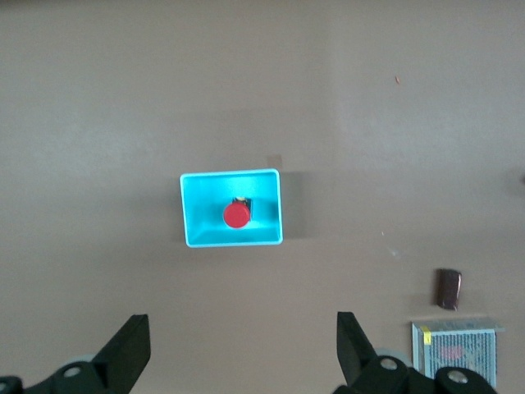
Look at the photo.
Sideways adjustment for the cyan box at pixel (208, 224)?
Answer:
Left: 8.6 cm.
on the wrist cam picture how far up or down is the button at pixel (236, 214) from where the fingers aim
Answer:
Up: 1.7 cm.
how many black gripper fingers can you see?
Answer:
two
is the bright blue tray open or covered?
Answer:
open
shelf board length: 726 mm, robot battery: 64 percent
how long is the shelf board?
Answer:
726 mm
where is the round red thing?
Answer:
in the bright blue tray
From the wrist camera view, is the button at pixel (236, 214) on the gripper's left side? Answer yes or no.
Answer:
Yes.
